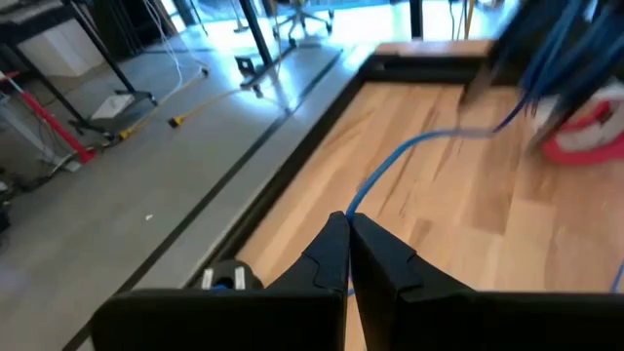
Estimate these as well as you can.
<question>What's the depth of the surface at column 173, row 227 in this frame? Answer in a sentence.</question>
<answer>It's about 1.70 m away.</answer>
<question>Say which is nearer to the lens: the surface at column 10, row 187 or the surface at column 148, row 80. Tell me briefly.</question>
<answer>the surface at column 10, row 187</answer>
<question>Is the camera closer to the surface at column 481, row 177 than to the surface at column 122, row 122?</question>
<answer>Yes.</answer>
